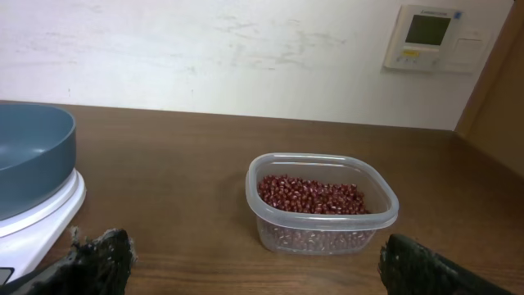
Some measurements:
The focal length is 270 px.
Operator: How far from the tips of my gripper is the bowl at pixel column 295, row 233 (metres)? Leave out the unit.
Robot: 0.184
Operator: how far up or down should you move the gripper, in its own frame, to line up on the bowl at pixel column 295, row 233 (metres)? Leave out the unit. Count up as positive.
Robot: -0.119
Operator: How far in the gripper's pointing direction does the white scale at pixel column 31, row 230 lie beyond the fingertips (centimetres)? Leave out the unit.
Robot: 13.1
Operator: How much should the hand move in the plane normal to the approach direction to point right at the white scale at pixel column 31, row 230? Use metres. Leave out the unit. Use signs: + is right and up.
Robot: -0.229, -0.114
